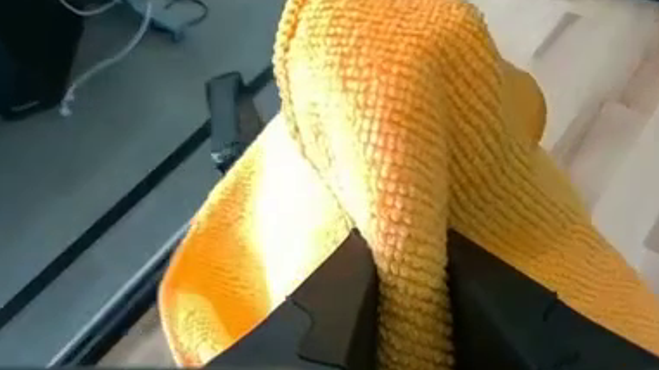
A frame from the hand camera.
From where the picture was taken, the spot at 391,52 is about 9 centimetres away.
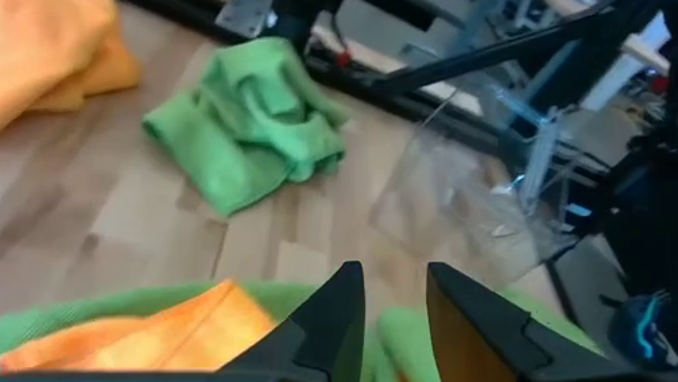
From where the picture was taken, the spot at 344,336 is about 7 centimetres away.
